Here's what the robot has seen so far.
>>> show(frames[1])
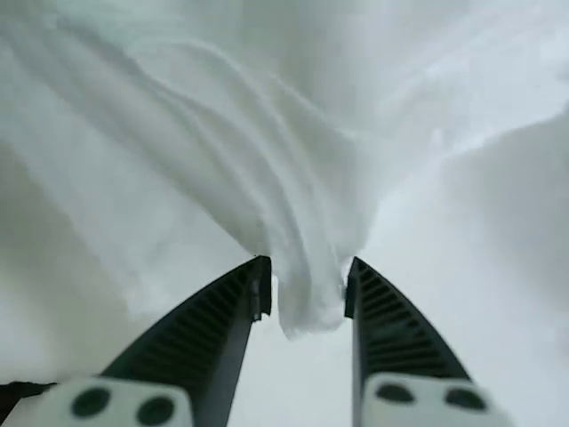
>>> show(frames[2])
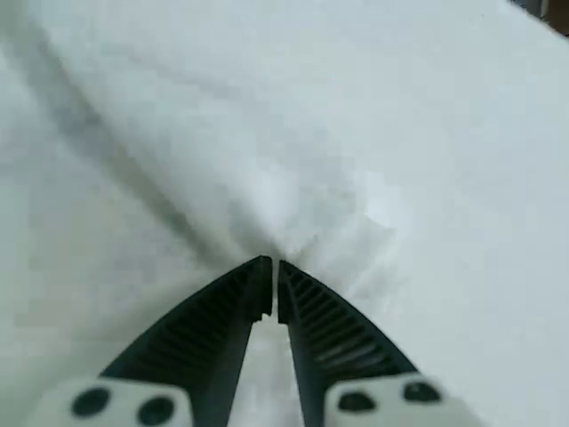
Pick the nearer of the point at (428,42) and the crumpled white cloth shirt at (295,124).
The crumpled white cloth shirt at (295,124) is closer.
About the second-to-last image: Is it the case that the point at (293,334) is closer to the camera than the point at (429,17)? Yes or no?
no
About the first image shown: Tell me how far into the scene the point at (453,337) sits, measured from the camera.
Looks like 0.169 m.
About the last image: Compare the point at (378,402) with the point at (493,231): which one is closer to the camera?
The point at (378,402) is closer to the camera.
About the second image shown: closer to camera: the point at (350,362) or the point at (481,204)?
The point at (350,362) is closer to the camera.
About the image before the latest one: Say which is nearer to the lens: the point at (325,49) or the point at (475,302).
It's the point at (325,49).
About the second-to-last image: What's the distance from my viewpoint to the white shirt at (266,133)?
That's 0.134 m.
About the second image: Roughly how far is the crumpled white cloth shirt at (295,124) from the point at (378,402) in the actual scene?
I'd say 0.153 m.
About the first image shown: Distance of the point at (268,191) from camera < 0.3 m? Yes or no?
yes
